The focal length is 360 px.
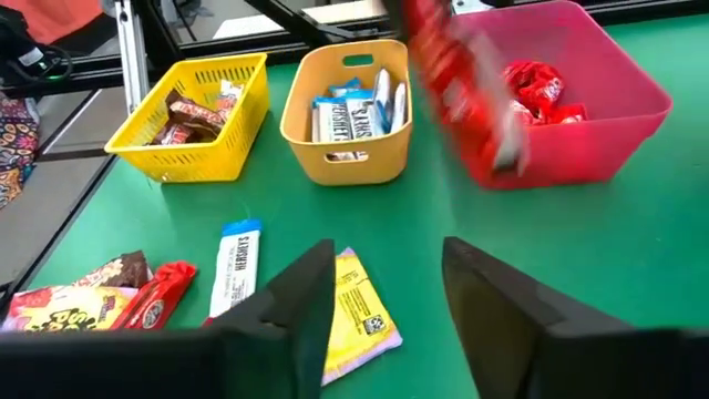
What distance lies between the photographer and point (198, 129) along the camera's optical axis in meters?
0.365

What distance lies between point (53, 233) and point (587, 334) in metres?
0.422

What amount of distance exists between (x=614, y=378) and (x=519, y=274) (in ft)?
0.113

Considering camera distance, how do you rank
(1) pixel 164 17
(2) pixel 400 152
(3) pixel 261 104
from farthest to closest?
(1) pixel 164 17 > (3) pixel 261 104 > (2) pixel 400 152

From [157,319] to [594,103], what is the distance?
0.381 metres

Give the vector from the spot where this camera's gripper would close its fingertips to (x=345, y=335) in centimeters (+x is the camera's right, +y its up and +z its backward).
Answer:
(-1.6, -6.5, -11.2)

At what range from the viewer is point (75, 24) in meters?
2.515

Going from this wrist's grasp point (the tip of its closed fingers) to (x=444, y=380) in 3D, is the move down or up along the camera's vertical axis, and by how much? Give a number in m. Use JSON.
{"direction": "down", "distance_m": 0.084}

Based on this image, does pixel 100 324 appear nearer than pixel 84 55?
Yes

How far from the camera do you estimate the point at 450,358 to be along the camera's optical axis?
209 mm

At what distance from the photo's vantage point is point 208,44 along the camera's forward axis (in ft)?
1.701

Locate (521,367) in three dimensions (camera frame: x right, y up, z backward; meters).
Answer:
(0.031, -0.031, -0.066)

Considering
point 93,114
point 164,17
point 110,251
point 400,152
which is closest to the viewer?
point 400,152

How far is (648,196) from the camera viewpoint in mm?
261

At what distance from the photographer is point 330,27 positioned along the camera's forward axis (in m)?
0.464

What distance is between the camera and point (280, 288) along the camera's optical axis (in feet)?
0.240

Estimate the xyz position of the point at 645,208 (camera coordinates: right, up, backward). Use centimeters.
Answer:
(20.8, -0.7, -25.5)

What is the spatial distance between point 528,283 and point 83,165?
92.54 inches

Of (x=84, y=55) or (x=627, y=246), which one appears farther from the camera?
(x=84, y=55)

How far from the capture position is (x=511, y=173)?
25.9 centimetres

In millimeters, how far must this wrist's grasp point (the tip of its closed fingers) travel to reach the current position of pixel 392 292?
142

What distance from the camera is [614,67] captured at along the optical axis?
27.9 centimetres

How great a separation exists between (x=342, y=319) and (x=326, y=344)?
0.145 meters

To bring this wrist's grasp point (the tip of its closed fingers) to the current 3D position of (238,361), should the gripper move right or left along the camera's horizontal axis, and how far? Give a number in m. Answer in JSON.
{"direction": "left", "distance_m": 0.023}

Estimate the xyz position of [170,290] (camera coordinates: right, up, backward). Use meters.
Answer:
(-0.130, -0.065, -0.254)

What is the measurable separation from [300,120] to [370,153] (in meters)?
0.092

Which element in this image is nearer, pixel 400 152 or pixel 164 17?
pixel 400 152
